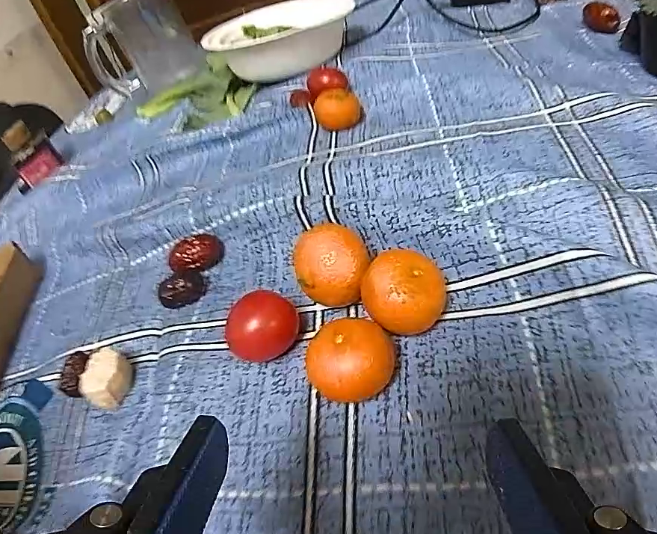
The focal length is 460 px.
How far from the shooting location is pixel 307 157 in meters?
0.30

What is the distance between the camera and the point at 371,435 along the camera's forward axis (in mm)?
160

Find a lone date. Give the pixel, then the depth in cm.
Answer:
(602, 16), 30.9 cm

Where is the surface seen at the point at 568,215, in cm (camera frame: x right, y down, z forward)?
(11.1, -2.6, 19.2)

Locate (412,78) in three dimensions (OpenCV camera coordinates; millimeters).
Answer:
(63, -148, 334)

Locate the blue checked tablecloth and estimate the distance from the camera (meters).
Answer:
[586, 310], 0.159 meters

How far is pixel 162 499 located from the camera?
78mm

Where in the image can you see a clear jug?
[144,33]

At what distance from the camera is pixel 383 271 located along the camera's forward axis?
0.578 ft

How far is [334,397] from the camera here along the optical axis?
164 millimetres

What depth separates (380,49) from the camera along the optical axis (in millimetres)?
396

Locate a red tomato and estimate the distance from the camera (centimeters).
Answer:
(261,324), 18.6 centimeters

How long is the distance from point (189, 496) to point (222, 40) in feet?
1.46

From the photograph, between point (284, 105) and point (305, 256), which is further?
point (284, 105)

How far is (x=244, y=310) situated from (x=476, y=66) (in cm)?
26.7

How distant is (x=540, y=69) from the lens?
0.970 ft

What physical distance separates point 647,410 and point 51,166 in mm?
606

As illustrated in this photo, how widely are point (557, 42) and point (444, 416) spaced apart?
34.0 centimetres

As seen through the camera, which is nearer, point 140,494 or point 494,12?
point 140,494

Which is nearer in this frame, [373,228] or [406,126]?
[373,228]

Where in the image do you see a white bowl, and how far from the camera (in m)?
(279,36), 0.355 m

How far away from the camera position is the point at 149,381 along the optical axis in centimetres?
21.6
